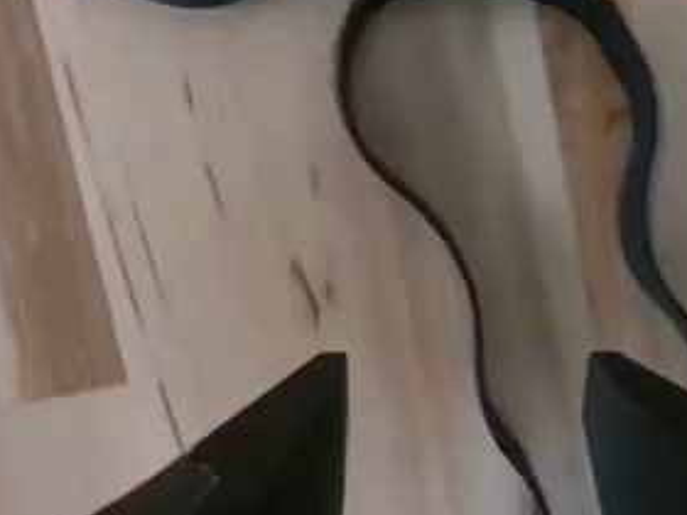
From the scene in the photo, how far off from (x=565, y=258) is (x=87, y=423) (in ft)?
0.322

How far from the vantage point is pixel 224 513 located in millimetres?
64

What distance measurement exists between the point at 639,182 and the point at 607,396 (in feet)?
0.205

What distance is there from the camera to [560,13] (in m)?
0.141

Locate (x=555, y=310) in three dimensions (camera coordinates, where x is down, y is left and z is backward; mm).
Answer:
(10, -41, -149)

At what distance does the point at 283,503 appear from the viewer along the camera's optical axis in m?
0.070

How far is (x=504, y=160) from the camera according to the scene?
0.146 meters

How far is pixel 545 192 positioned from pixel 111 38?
0.085 metres

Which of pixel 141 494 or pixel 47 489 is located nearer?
pixel 141 494

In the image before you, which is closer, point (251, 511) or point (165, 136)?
point (251, 511)

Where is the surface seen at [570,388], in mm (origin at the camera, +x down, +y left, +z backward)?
(26, -44, -151)

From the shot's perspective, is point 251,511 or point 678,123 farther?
point 678,123

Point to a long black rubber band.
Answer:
(477, 177)

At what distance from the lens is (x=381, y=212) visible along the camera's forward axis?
14.9cm

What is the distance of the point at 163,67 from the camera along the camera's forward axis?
0.487 feet

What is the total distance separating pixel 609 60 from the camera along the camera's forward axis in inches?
5.57

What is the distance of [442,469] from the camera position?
0.156m

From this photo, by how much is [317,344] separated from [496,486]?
0.149 ft
